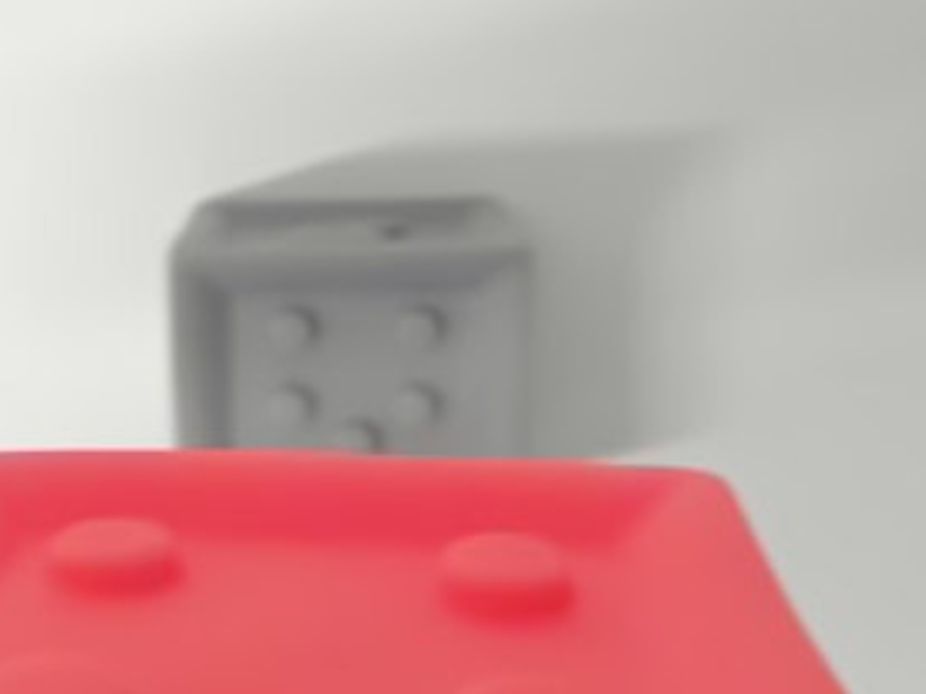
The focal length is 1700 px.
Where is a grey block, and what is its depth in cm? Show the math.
Pixel: (338, 321)
Edges: (176, 325), (526, 325)
Apparent size = 526 − 176 = 350 px
True size ≈ 5.2 cm
Depth = focal length × true size / apparent size = 1700 × 5.2 / 350 = 25.3 cm
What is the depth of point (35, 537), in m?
0.097
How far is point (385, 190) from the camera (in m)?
0.298
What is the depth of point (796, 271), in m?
0.301
